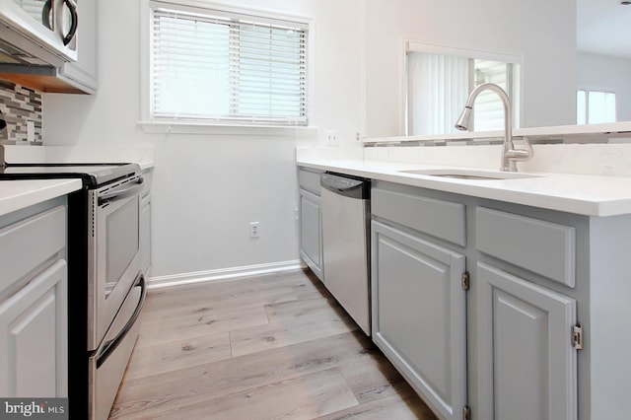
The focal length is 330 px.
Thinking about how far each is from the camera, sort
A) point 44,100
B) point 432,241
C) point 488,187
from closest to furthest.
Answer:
point 488,187 < point 432,241 < point 44,100

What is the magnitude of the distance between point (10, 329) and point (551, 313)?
1.07 metres

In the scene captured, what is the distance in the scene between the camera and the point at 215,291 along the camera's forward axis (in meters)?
2.38

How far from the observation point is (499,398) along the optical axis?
83cm

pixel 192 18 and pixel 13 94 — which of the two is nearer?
pixel 13 94

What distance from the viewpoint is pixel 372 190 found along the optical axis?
147 centimetres

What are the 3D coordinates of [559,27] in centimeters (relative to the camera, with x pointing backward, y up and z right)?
(-244, 134, 179)

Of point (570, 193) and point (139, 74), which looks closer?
point (570, 193)

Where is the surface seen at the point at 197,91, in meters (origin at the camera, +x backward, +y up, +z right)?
(-2.49, 0.89, -0.88)

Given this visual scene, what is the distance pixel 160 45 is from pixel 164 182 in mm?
974

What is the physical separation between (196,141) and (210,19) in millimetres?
920

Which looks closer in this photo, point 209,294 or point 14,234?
point 14,234

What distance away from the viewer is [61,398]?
0.87 m

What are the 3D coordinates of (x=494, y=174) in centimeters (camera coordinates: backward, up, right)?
(-142, 15, 76)

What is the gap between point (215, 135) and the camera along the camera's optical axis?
8.26ft

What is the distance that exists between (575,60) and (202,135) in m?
2.68

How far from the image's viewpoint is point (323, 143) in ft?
9.17

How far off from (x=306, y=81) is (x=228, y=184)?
1076 mm

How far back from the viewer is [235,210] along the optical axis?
2.62 m

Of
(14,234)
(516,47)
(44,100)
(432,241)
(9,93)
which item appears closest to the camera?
(14,234)

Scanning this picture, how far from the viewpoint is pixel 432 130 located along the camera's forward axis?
2.83m

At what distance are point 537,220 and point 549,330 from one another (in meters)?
0.23

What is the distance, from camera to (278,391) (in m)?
1.34
